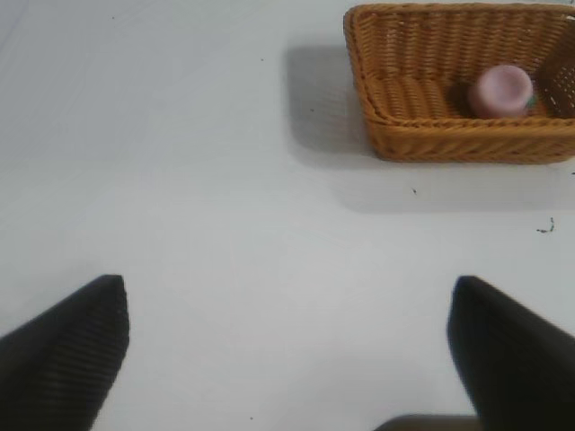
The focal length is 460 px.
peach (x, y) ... 500,90
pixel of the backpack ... not in the image
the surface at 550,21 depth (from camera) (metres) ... 0.474
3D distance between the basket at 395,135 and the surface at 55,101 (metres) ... 0.327
